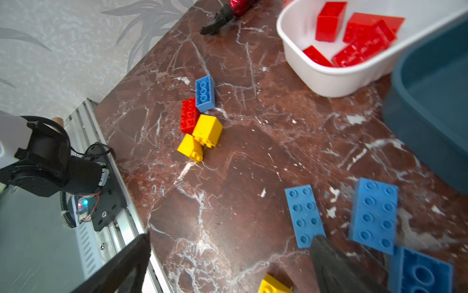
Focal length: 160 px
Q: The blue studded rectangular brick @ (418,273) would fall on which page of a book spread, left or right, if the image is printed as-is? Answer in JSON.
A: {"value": "right"}
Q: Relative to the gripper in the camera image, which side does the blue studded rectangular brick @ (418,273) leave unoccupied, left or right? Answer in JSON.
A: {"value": "left"}
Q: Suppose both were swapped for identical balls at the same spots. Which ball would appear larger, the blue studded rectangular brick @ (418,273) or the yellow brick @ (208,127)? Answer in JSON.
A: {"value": "the blue studded rectangular brick"}
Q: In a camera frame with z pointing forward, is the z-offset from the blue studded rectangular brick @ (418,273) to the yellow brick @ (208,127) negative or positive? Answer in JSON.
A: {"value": "positive"}
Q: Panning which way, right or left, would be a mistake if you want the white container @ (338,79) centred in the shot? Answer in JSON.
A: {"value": "left"}
